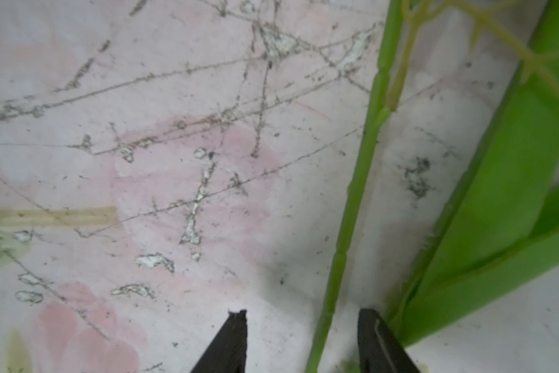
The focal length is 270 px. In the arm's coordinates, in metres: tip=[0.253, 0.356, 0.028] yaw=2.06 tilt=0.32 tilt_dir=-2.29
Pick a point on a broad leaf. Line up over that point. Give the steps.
Broad leaf: at (522, 170)
Going straight down, the gripper lands at: (305, 300)
Error right in the image ≈ 0.059 m
Error up in the image ≈ 0.055 m
Image right, in the arm's axes = (cos(yaw), sin(yaw)) = (cos(2.06), sin(2.06)) = (-0.470, 0.883)
Image up, in the arm's axes = (-sin(yaw), cos(yaw)) = (-0.883, -0.470)
Move = error right · image right + error up · image up = 0.059 · (-0.470, 0.883) + 0.055 · (-0.883, -0.470) = (-0.076, 0.026) m
New position = tip + move = (0.253, 0.356) + (-0.076, 0.026) = (0.177, 0.382) m
Length of the move = √((-0.076)² + 0.026²) = 0.080 m
Lined up to begin with (within 0.02 m)? 0.080 ≥ 0.02, so no
